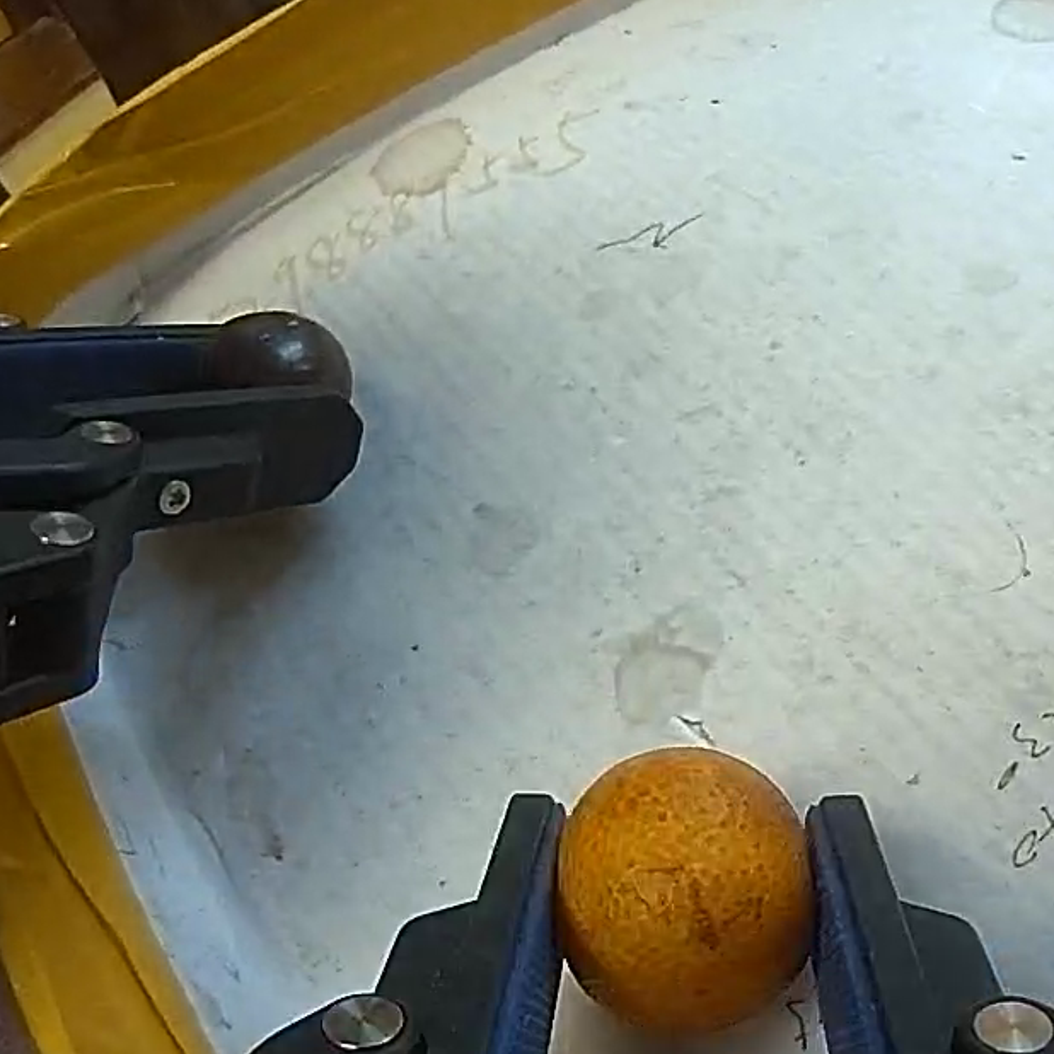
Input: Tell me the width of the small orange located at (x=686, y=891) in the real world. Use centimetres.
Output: 3 centimetres.
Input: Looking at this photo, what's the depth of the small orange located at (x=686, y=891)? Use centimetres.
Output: 10 centimetres.
